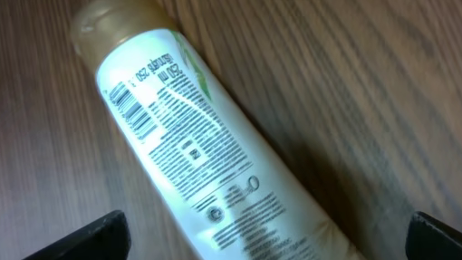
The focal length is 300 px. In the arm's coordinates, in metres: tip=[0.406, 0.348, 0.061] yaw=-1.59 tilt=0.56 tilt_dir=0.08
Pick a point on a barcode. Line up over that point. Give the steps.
Barcode: at (137, 117)
Where the gripper would land: (271, 210)
Offset right in the image ≈ -0.059 m
Offset up in the image ≈ 0.040 m
Image right, in the arm's axes = (cos(yaw), sin(yaw)) = (cos(-1.59), sin(-1.59)) = (-0.019, -1.000)
Image up, in the arm's axes = (-sin(yaw), cos(yaw)) = (1.000, -0.019)
Move = offset right × image right + offset up × image up = -0.059 × (-0.019, -1.000) + 0.040 × (1.000, -0.019) = (0.041, 0.058) m
New position = tip + move = (0.406, 0.348) + (0.041, 0.058) = (0.447, 0.406) m
Length of the move = √(0.041² + 0.058²) = 0.071 m
Lined up already (within 0.02 m)? 0.071 ≥ 0.02, so no
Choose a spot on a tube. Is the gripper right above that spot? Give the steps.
Tube: at (265, 238)
Where the gripper would land: (271, 210)
Offset right in the image ≈ -0.002 m
Offset up in the image ≈ -0.012 m
Image right, in the arm's axes = (cos(yaw), sin(yaw)) = (cos(-1.59), sin(-1.59)) = (-0.019, -1.000)
Image up, in the arm's axes = (-sin(yaw), cos(yaw)) = (1.000, -0.019)
Move = offset right × image right + offset up × image up = -0.002 × (-0.019, -1.000) + (-0.012) × (1.000, -0.019) = (-0.012, 0.002) m
New position = tip + move = (0.406, 0.348) + (-0.012, 0.002) = (0.394, 0.350) m
Length of the move = √((-0.012)² + 0.002²) = 0.012 m
Lined up (within 0.02 m)? 0.012 < 0.02, so yes
